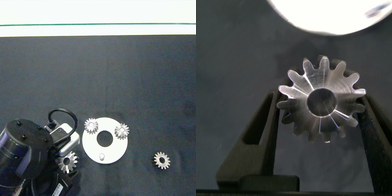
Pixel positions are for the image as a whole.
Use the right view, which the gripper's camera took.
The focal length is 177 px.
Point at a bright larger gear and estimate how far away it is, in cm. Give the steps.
Position in the image: (322, 103)
Edges: (318, 134), (325, 56)
Apparent span = sqrt((325 - 318)^2 + (134 - 56)^2) = 78 px
True span: about 4.5 cm
Distance = focal length * true span / apparent span = 177 * 4.5 / 78 = 10.2 cm
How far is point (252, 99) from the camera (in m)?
0.177
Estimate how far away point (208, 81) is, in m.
0.171
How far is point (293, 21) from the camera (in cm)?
15.7
